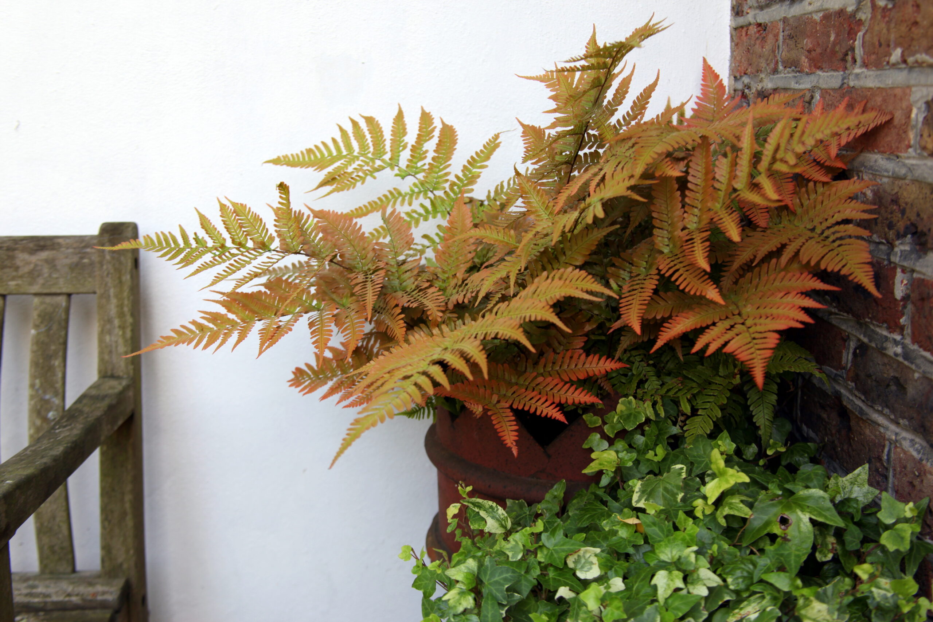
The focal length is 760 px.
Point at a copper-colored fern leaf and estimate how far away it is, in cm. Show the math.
Location: (749, 316)
Edges: (652, 349), (831, 286)
Apparent size = √((831 - 652)² + (349 - 286)²) = 190 px
Actual size ≈ 20.8 cm
Depth = focal length × actual size / apparent size = 760 × 20.8 / 190 = 83.2 cm
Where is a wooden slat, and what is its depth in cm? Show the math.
Location: (44, 419)
Edges: (46, 296), (55, 572)
Apparent size = √((55 - 46)² + (572 - 296)²) = 276 px
Actual size ≈ 47.5 cm
Depth = focal length × actual size / apparent size = 760 × 47.5 / 276 = 130.8 cm
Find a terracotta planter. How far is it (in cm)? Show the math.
Location: (499, 464)
Edges: (437, 476), (589, 449)
Apparent size = √((589 - 437)² + (476 - 449)²) = 154 px
Actual size ≈ 20.7 cm
Depth = focal length × actual size / apparent size = 760 × 20.7 / 154 = 102.2 cm
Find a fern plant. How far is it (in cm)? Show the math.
Location: (545, 251)
Edges: (153, 346), (864, 206)
Apparent size = √((864 - 153)² + (346 - 206)²) = 725 px
Actual size ≈ 89.8 cm
Depth = focal length × actual size / apparent size = 760 × 89.8 / 725 = 94.1 cm
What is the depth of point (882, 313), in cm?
92.6
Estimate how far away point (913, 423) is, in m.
0.881
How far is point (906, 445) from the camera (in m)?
0.890
